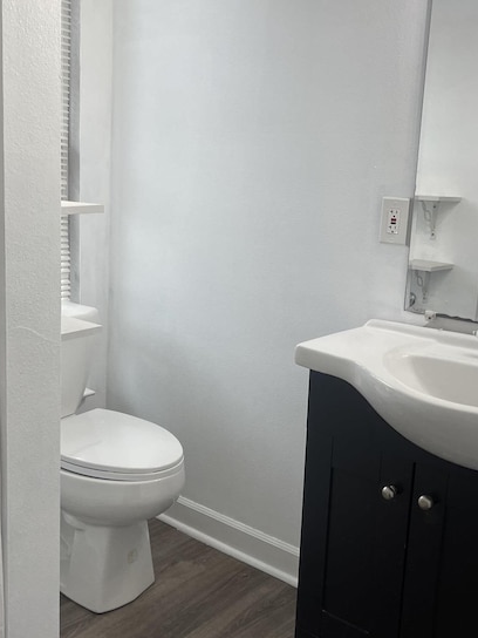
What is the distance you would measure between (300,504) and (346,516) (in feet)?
1.82

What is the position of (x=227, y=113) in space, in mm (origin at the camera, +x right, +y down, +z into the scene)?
(-36, -664, 2356)

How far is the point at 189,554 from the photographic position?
2560 millimetres

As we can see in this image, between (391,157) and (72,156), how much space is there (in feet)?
4.00

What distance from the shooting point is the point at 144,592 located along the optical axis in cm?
232

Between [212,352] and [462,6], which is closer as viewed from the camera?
[462,6]

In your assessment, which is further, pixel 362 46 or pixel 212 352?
pixel 212 352

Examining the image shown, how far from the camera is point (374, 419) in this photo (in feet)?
5.69

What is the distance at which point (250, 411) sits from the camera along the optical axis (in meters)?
2.46

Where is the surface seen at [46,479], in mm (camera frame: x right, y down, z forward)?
(-380, 315, 1452)

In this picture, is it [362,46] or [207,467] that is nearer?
[362,46]

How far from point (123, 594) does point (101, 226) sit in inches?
50.8

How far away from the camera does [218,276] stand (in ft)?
8.11

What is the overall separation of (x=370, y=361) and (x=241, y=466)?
0.96 meters

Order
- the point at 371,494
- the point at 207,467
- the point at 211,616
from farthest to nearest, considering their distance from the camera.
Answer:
the point at 207,467, the point at 211,616, the point at 371,494

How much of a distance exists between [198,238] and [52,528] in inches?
49.7

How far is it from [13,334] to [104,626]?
1.18 meters

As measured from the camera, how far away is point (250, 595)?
92.0 inches

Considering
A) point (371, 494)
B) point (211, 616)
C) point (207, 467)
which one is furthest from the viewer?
point (207, 467)

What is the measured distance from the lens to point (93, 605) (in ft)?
7.21

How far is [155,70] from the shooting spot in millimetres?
2534

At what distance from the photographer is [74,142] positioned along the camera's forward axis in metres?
2.63

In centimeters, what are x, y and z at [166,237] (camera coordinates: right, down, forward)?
(-26, -29, 261)
